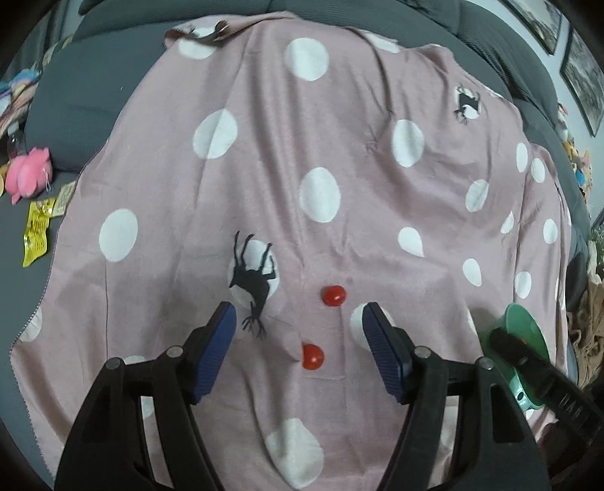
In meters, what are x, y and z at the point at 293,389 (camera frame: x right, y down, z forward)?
(-0.008, 0.125, 0.175)

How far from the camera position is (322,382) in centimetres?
21.2

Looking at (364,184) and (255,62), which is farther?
(364,184)

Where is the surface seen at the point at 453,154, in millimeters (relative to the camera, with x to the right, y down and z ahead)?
(248, -152, 301)

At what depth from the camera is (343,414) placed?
0.624 ft

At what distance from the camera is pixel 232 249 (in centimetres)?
24.8

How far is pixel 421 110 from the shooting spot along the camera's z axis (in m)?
0.273

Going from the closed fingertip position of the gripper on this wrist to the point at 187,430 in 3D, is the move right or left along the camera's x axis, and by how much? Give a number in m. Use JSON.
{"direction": "left", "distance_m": 0.029}

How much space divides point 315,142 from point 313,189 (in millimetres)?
63

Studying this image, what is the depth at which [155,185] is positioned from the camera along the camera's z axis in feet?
0.815

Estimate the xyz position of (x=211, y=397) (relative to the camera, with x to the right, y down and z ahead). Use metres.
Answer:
(-0.086, 0.142, 0.173)

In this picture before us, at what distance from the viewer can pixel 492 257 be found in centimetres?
42.8

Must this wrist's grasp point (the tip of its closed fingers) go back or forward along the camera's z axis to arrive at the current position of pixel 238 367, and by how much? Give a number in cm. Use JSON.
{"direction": "forward", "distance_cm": 7.1}

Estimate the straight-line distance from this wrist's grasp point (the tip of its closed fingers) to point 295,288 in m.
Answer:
0.123

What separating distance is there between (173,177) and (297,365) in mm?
261

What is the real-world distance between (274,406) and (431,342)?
0.234 metres

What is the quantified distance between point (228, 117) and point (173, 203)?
130 mm

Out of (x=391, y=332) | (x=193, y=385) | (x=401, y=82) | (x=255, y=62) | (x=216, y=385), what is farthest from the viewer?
(x=401, y=82)

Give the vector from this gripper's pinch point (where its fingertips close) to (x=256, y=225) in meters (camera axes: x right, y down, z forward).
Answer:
(-0.049, -0.058, 0.113)

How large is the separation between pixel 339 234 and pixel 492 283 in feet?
1.403

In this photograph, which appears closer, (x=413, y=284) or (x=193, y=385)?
(x=193, y=385)

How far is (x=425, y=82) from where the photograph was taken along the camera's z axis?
0.849ft

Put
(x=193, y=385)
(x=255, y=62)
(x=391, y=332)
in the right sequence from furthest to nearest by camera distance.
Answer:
(x=255, y=62), (x=391, y=332), (x=193, y=385)

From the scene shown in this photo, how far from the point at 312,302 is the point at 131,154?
316mm

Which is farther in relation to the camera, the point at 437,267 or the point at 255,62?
the point at 437,267

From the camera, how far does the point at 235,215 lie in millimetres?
251

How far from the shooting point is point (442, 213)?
36.9 cm
